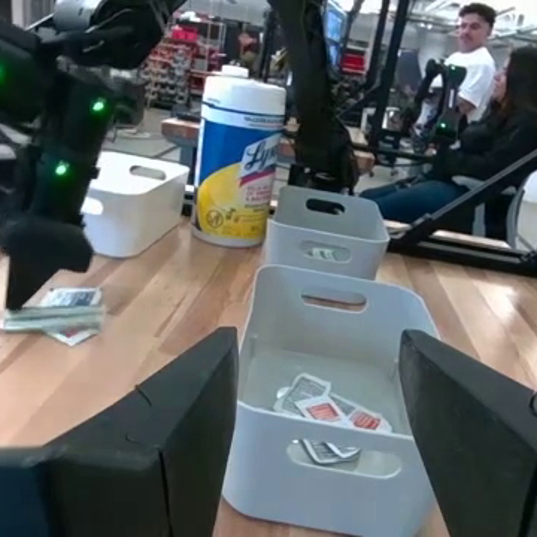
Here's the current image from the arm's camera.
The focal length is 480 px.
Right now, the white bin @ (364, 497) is 0.196 m from the gripper tips.
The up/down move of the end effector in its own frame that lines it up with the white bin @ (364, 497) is 0.155 m down.
